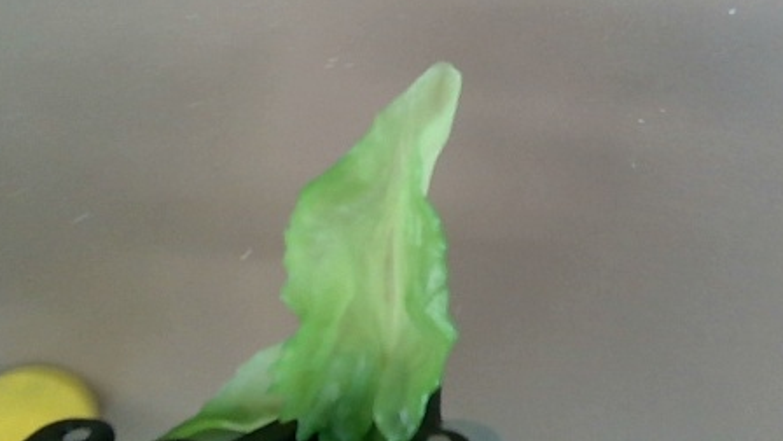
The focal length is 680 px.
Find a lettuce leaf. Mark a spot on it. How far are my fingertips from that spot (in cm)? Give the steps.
Where the fingertips would meet: at (396, 397), depth ≈ 16.4 cm
Lettuce leaf: at (355, 375), depth ≈ 13.5 cm
Ahead = object depth - fingertip depth = 13.5 - 16.4 = -2.9 cm
Right of the fingertips ≈ -0.6 cm
Down from the fingertips ≈ -1.5 cm
Straight-line distance = √(ahead² + right² + down²) = √((-2.9)² + (-0.6)² + (-1.5)²) = 3.3 cm
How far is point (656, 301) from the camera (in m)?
0.280
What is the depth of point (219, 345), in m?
0.279
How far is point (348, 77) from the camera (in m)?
0.242
